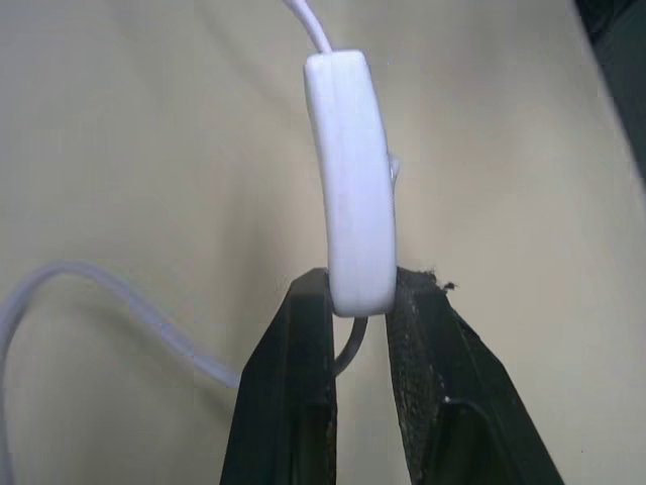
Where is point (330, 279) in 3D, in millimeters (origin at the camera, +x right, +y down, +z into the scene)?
(2, 7, 81)

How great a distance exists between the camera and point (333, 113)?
81 millimetres

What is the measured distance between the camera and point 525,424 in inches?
2.35

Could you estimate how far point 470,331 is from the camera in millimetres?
70

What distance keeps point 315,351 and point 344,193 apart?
3.1 cm

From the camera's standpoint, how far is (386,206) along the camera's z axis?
0.079 meters

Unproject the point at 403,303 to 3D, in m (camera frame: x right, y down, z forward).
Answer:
(0.015, 0.011, 0.076)

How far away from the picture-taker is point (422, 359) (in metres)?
0.068

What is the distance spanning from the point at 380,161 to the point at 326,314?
0.106ft

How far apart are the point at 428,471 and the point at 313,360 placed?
0.092ft

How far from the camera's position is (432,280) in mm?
77

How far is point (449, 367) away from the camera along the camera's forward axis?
65 millimetres

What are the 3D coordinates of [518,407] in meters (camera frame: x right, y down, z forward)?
(0.031, 0.026, 0.062)

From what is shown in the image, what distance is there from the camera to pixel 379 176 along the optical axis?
79 mm

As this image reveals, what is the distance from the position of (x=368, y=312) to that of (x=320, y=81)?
4.9 cm

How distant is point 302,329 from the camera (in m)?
0.070

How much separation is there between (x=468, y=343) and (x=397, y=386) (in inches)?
0.84
